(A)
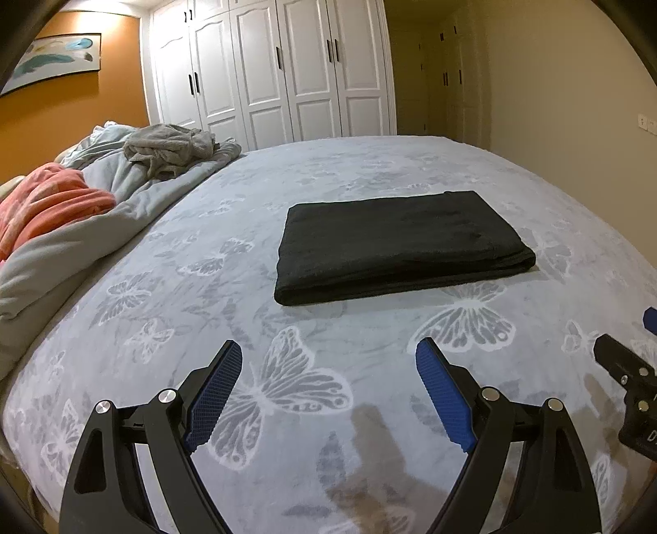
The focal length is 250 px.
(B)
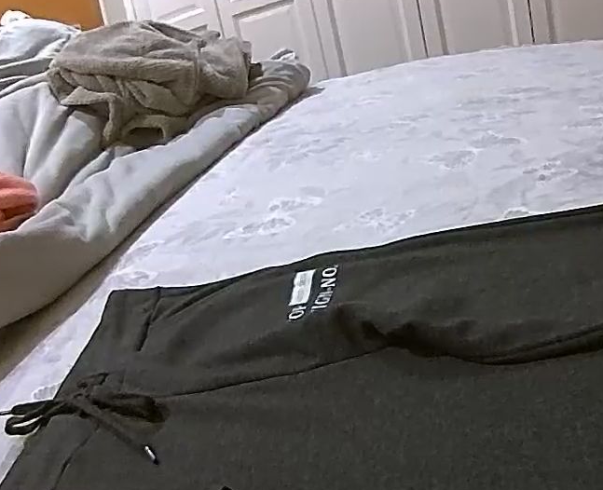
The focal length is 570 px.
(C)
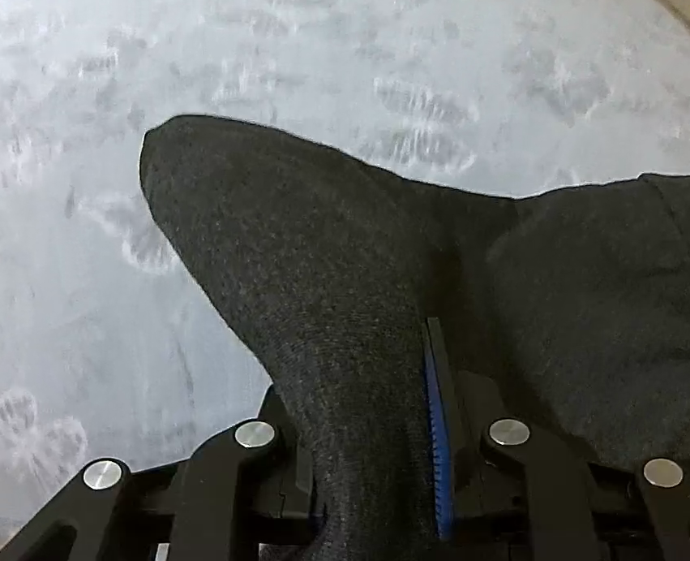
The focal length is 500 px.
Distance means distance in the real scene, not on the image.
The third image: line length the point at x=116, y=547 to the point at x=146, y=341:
9.4 inches.
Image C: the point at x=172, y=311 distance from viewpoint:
11.8 inches.
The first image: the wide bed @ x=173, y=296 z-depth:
11.5 inches.
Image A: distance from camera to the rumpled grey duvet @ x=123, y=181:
28.7 inches.
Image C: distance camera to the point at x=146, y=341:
11.3 inches.
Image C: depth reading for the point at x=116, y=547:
2.5 inches.
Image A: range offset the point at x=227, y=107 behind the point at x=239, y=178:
37.6 inches.
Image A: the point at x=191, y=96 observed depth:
64.9 inches.
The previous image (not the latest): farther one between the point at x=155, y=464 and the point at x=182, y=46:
The point at x=182, y=46.
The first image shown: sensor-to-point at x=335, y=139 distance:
51.4 inches.
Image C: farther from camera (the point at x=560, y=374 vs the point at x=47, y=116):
The point at x=47, y=116.
